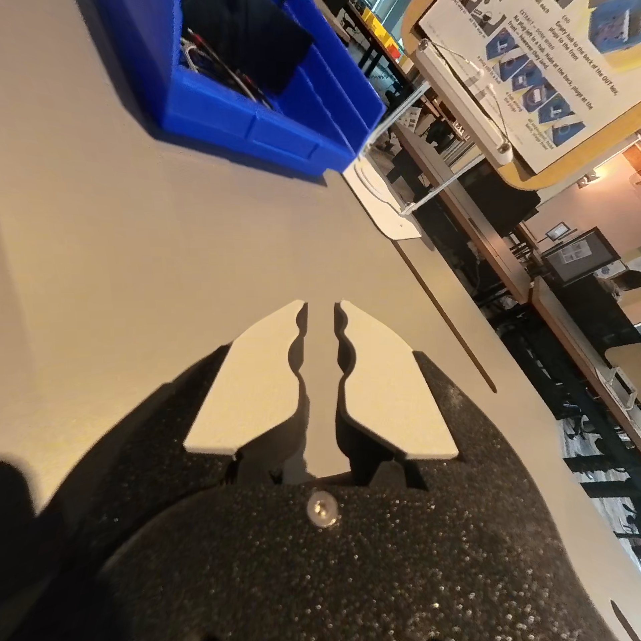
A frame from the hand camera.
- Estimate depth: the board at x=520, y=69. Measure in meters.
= 0.353
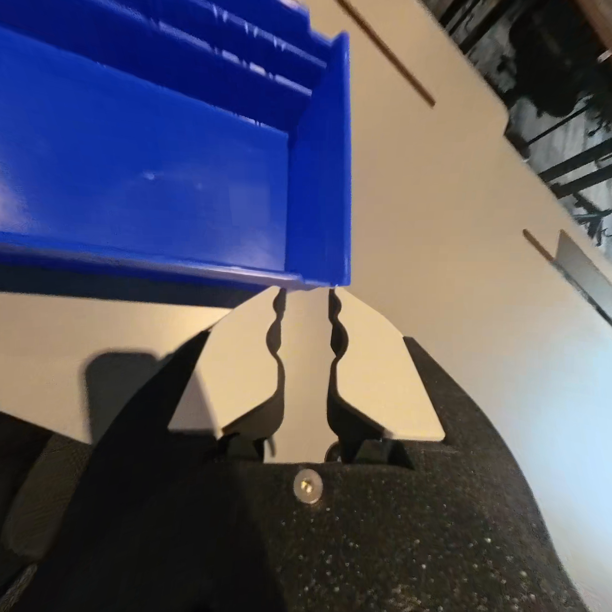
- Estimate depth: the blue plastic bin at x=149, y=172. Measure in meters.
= 0.226
